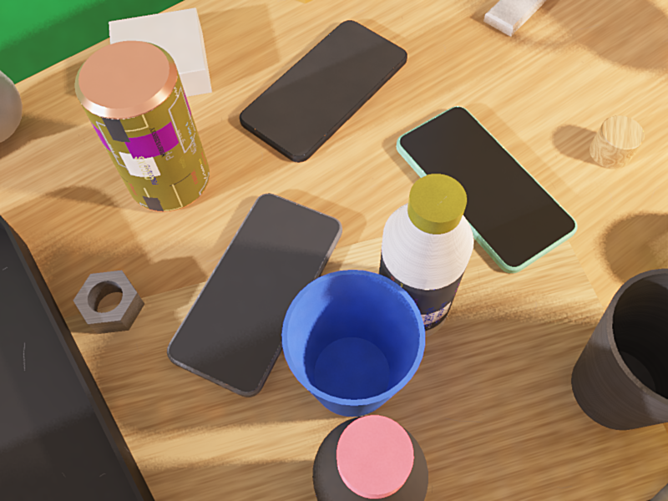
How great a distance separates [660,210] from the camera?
0.498m

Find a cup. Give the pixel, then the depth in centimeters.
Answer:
(639, 351), 43.1 centimeters

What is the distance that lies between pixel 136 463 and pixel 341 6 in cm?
44.0

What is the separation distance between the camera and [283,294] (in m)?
0.459

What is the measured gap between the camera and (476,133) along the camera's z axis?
0.523 m

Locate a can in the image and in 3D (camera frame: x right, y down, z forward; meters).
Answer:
(144,123), at (-0.121, -0.081, 0.407)

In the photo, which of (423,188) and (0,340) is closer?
(423,188)

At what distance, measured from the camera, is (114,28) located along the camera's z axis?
1.827ft

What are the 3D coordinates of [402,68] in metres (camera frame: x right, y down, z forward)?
(0.062, -0.163, 0.570)

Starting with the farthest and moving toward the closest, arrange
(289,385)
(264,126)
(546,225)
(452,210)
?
1. (264,126)
2. (546,225)
3. (289,385)
4. (452,210)

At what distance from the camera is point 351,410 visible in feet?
1.241

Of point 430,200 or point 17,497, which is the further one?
point 17,497

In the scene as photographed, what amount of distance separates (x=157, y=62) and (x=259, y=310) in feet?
0.592

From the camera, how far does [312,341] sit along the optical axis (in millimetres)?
421

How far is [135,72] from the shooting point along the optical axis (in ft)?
1.346

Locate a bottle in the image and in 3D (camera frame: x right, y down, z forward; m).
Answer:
[370,463], at (0.014, 0.083, 0.248)

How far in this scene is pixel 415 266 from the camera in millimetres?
357

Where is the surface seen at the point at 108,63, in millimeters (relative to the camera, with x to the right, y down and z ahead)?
(-147, -122, 414)

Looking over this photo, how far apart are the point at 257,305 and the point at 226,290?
0.026m

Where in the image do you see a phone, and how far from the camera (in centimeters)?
(491, 188), 49.8 centimeters

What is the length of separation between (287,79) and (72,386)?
30.3 cm
